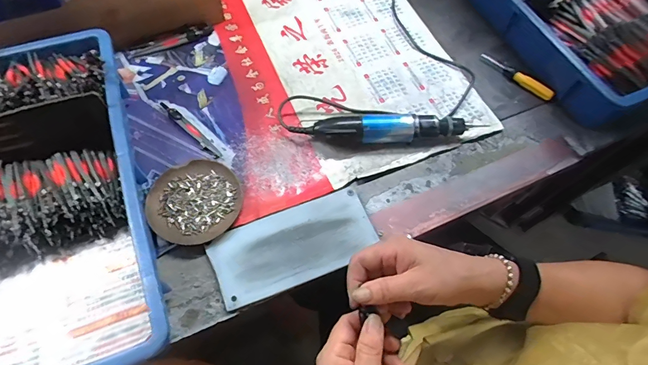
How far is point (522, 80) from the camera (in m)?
0.592
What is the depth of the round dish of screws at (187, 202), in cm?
48.5
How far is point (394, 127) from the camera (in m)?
0.512
